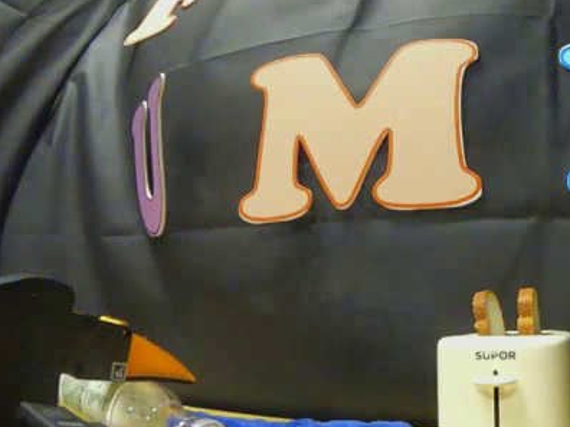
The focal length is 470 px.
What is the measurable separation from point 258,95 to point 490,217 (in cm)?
48.7

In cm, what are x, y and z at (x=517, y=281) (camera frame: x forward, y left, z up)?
(55.7, -31.5, -10.2)

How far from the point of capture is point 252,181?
786 mm

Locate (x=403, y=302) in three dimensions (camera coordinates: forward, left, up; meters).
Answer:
(0.632, -0.171, -0.146)

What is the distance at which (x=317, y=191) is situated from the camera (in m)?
0.720

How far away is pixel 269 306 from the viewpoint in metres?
0.746

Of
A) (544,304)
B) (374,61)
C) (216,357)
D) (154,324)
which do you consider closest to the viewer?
(544,304)

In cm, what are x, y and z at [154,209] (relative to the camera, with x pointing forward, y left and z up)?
(86.1, 25.6, 2.2)

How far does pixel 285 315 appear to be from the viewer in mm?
731

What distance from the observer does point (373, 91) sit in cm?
71.2

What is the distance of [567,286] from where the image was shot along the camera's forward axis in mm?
514

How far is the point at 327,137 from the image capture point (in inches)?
28.53

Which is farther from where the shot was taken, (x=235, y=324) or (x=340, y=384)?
(x=235, y=324)

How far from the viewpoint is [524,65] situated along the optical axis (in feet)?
2.033

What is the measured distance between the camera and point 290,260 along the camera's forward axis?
0.731 m

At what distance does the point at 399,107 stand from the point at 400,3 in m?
0.271

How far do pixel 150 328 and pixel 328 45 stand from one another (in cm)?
66.4

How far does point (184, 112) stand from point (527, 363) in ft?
2.657

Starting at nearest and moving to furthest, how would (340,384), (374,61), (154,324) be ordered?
(340,384), (374,61), (154,324)

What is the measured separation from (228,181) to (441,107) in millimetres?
379

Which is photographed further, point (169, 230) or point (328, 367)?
point (169, 230)

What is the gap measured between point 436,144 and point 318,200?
0.660 feet

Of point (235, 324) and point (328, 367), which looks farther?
point (235, 324)
